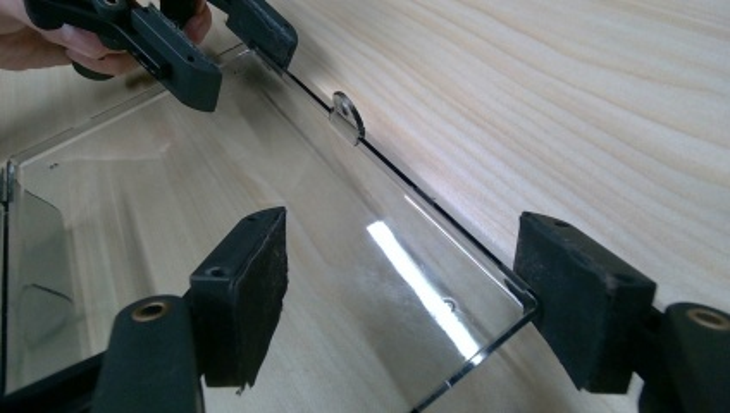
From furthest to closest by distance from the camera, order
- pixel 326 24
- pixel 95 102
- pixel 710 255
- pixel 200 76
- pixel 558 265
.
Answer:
pixel 95 102 → pixel 326 24 → pixel 200 76 → pixel 710 255 → pixel 558 265

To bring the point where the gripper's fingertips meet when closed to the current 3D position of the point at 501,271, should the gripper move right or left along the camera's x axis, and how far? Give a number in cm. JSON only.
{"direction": "right", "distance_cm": 3.6}

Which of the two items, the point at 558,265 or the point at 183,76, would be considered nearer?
the point at 558,265

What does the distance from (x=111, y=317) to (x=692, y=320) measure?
0.628 feet

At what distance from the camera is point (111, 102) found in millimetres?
263

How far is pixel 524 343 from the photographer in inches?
4.30

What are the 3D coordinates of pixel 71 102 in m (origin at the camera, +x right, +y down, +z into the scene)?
(-0.222, -0.079, 0.281)

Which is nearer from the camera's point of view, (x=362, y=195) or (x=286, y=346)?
(x=286, y=346)

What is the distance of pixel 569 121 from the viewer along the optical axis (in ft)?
0.476

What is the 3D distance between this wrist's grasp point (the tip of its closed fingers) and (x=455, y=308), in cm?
3.4

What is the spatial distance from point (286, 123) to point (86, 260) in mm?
119

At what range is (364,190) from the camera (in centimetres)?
15.6

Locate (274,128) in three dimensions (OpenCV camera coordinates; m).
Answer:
(-0.047, -0.040, 0.194)

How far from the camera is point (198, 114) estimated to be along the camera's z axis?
0.222m

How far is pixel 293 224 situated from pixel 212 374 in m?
0.093

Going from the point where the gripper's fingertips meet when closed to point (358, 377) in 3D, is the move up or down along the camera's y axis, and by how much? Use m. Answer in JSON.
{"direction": "down", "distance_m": 0.047}

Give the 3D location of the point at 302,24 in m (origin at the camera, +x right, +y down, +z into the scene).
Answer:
(-0.040, -0.118, 0.242)

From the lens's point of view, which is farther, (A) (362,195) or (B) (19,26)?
(B) (19,26)

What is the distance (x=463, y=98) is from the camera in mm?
167

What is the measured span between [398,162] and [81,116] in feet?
0.801

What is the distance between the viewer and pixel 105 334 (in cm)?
15.3

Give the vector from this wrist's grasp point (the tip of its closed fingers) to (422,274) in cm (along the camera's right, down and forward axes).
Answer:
(1.1, 1.7, 1.7)

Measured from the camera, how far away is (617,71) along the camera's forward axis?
0.151m

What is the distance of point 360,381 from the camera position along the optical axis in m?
0.117

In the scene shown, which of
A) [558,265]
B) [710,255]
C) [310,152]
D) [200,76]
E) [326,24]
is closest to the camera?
[558,265]

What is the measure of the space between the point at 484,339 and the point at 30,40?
275 millimetres

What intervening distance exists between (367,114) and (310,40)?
0.084 m
